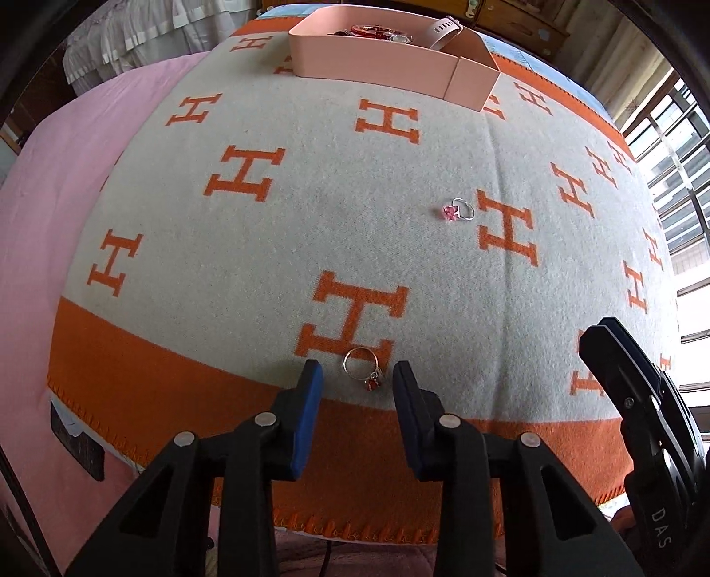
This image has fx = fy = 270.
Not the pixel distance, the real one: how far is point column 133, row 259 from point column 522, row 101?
approximately 0.385 m
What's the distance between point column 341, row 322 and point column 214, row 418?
approximately 0.082 m
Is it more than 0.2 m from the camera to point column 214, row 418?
no
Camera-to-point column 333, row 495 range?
approximately 0.108 m
